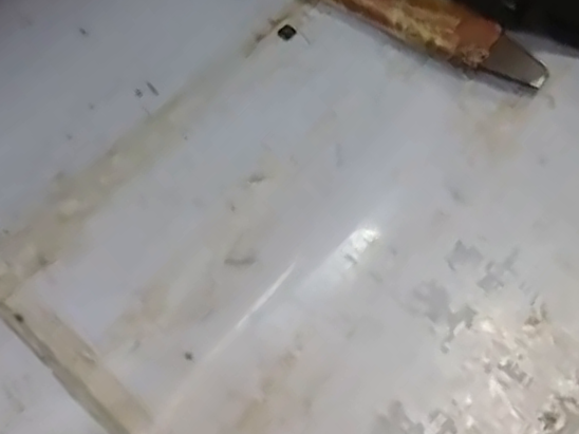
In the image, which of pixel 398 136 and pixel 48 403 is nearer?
pixel 48 403

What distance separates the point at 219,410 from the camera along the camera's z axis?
0.998 ft

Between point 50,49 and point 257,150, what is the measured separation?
12.9cm

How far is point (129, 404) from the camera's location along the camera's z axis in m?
0.307

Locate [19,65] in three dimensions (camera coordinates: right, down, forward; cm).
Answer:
(-14.2, -8.1, 37.9)

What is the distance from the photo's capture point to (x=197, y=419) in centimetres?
30.3

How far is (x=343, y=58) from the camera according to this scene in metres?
0.374

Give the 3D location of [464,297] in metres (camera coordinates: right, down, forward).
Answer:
(0.079, 0.036, 0.315)

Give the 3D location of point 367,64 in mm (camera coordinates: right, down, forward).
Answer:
(42, -82, 372)

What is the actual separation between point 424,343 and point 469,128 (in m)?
0.114

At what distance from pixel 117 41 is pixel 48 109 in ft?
0.171

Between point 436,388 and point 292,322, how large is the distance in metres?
0.069

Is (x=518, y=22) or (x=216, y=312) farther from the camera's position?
(x=518, y=22)

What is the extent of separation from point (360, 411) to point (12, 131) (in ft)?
0.722

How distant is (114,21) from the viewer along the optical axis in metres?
0.388

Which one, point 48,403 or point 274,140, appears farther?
point 274,140

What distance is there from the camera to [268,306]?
0.318m

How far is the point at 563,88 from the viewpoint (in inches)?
13.90

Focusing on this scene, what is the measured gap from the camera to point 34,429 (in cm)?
30.8

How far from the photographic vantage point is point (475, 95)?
1.179 feet

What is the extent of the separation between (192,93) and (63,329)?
0.133m
